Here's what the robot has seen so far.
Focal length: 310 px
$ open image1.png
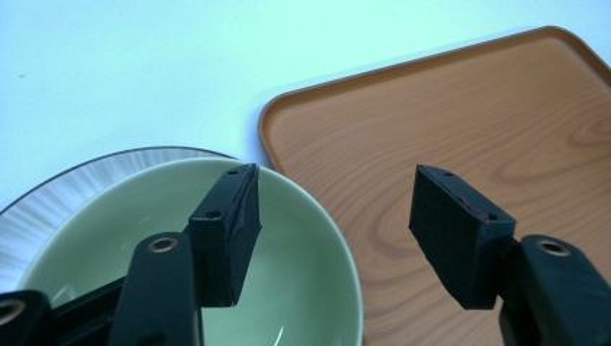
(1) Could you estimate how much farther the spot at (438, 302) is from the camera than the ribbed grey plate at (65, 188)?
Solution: 1.4 inches
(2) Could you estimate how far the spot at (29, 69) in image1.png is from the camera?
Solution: 8.5 inches
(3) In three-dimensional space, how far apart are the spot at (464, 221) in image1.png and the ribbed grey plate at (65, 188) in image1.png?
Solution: 7.5 inches
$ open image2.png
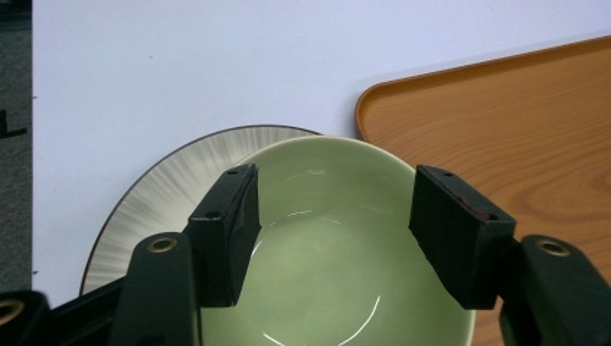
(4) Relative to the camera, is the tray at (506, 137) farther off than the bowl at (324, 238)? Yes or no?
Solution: Yes
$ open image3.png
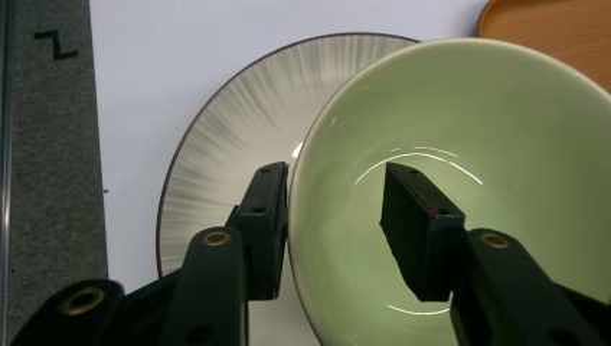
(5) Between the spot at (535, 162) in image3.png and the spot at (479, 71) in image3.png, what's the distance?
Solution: 1.8 inches
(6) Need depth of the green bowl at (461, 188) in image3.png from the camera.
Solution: 5.8 inches
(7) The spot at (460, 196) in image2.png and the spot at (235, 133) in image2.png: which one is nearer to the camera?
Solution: The spot at (460, 196) in image2.png
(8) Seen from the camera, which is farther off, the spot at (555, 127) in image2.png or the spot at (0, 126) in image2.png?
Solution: The spot at (0, 126) in image2.png
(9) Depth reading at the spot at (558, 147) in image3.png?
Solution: 4.0 inches
